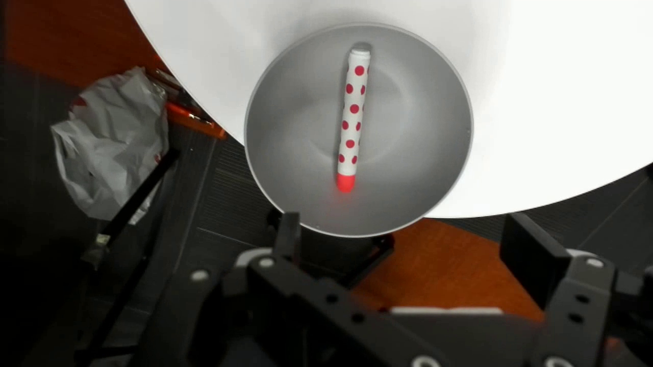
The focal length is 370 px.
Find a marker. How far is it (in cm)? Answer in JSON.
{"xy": [352, 120], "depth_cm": 30.3}
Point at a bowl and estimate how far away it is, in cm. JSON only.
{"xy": [423, 127], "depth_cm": 32.6}
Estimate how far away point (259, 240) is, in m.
1.321
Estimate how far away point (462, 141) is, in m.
0.292
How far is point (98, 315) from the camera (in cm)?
147.1
